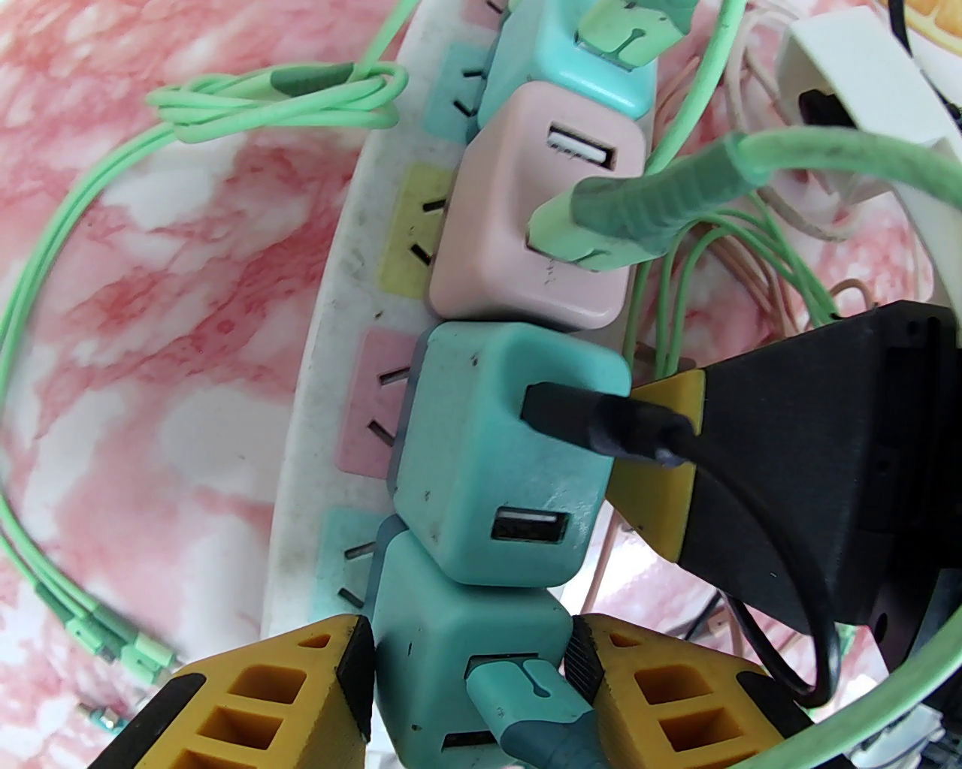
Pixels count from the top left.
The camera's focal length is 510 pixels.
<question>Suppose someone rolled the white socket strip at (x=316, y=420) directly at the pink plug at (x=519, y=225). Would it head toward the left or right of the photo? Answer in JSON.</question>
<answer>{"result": "right"}</answer>
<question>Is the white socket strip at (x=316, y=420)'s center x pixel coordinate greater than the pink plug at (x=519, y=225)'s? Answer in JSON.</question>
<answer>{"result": "no"}</answer>
